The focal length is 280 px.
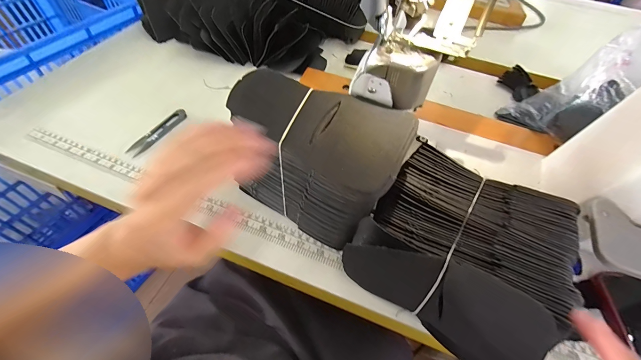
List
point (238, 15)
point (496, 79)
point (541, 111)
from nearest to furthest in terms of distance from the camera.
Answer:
point (541, 111) < point (238, 15) < point (496, 79)

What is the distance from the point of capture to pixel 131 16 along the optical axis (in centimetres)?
60.5

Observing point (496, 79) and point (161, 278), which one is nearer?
point (496, 79)

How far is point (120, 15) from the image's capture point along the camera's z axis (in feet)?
1.921

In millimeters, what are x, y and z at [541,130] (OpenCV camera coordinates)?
(341, -76, 437)

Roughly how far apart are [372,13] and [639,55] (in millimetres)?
350

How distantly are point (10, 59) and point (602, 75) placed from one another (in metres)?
0.880

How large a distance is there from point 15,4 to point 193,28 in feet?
2.099

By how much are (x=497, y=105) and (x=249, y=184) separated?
46.5 cm

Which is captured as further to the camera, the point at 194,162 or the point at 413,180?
the point at 413,180

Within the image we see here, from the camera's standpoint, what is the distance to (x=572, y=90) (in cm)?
40.1

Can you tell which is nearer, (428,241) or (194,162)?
(194,162)

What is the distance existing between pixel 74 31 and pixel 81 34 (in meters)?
0.012

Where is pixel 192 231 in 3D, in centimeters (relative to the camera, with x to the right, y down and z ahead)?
(-8.7, 3.5, 19.4)

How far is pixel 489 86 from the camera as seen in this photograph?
0.553m

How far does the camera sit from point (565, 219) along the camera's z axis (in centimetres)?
26.5

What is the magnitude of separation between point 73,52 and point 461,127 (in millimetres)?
721

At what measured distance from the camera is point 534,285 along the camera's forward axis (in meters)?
0.228

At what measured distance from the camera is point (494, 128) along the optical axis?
1.466 feet

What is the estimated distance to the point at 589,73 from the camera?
38.3cm

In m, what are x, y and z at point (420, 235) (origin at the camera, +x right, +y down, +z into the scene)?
(0.096, 0.053, 0.272)

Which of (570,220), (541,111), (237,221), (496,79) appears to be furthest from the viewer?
(496,79)

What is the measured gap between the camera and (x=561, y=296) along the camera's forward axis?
22.2cm
